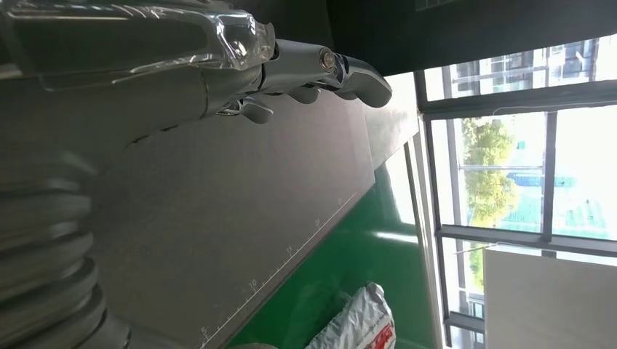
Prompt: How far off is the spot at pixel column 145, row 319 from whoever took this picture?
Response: About 16 cm.

